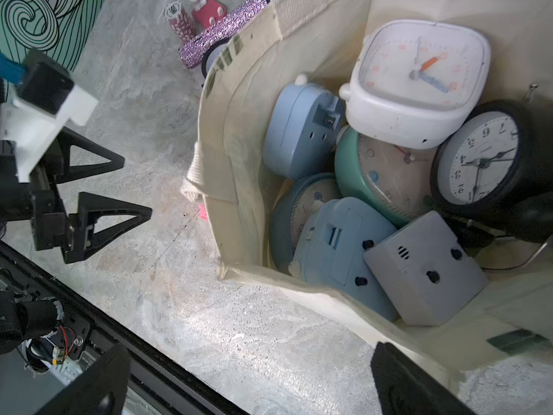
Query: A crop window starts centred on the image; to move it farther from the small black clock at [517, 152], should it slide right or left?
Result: Left
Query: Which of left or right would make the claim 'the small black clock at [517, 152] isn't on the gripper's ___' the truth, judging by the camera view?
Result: Left
